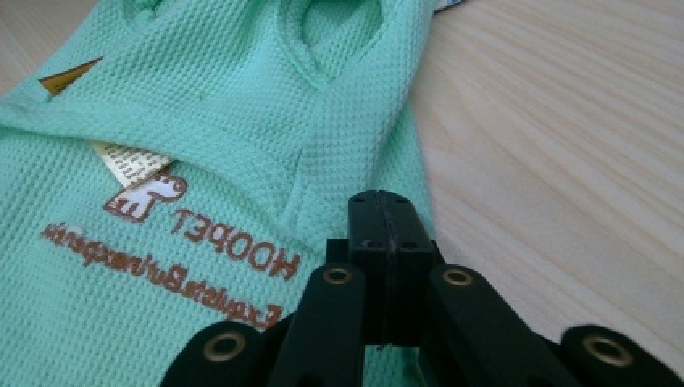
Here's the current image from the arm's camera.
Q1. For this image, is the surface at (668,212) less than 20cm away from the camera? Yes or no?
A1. yes

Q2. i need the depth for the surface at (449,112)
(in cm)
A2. 13.8cm

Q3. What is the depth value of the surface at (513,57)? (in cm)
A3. 14.8cm

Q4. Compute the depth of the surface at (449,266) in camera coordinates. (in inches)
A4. 2.8in

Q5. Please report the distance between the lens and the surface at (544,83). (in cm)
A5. 14.2cm

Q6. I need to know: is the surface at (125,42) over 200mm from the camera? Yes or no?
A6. no

